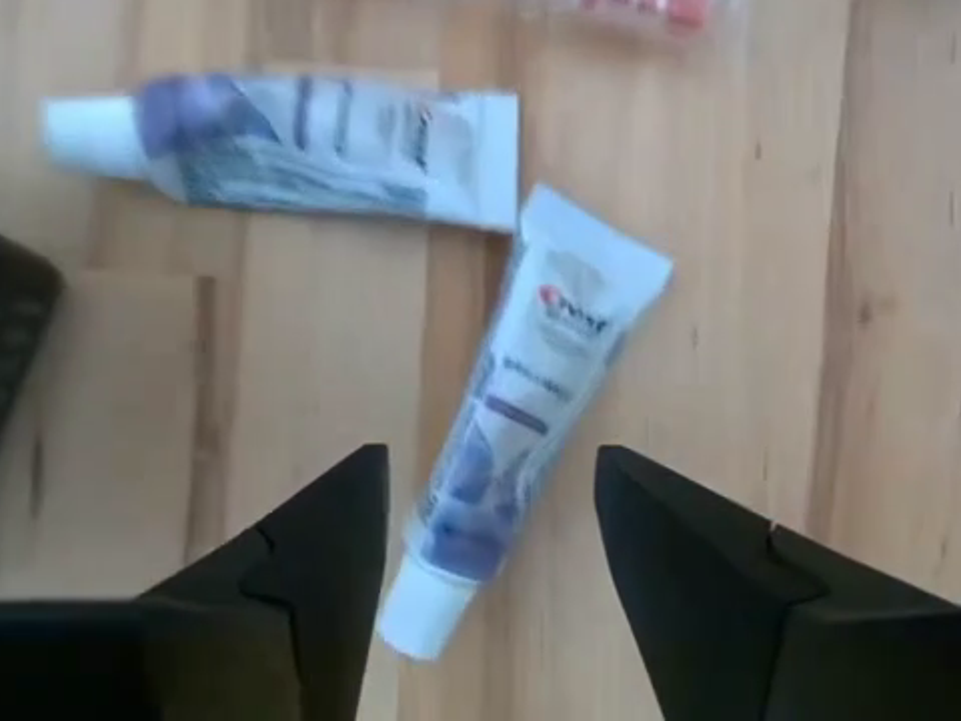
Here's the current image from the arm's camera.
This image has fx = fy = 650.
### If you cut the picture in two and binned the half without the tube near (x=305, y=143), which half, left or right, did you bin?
right

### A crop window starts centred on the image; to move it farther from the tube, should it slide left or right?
right

